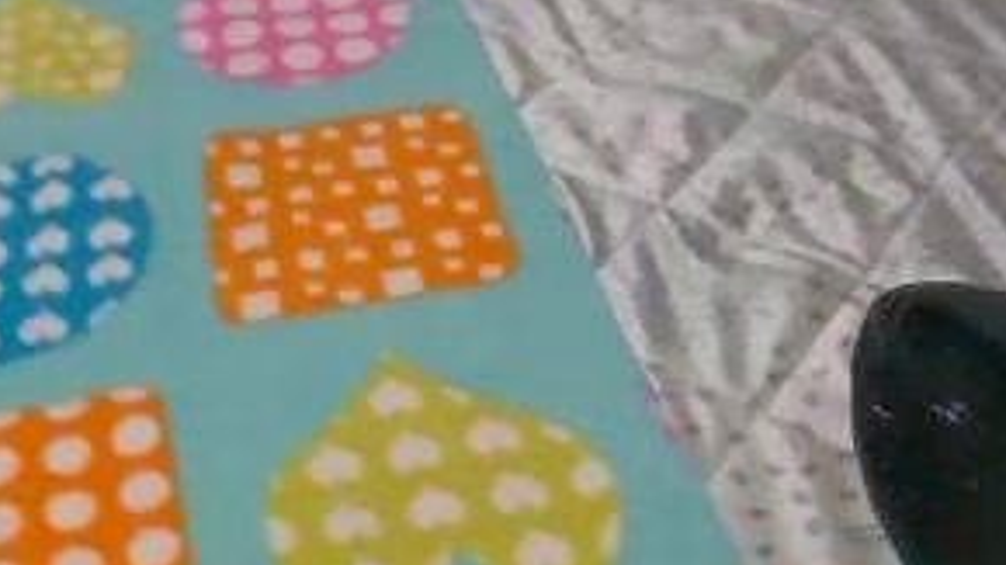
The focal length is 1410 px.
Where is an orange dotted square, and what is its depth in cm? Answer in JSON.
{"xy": [369, 209], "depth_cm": 64.7}
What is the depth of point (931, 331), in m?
0.092
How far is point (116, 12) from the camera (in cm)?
78.7
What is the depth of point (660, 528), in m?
0.498
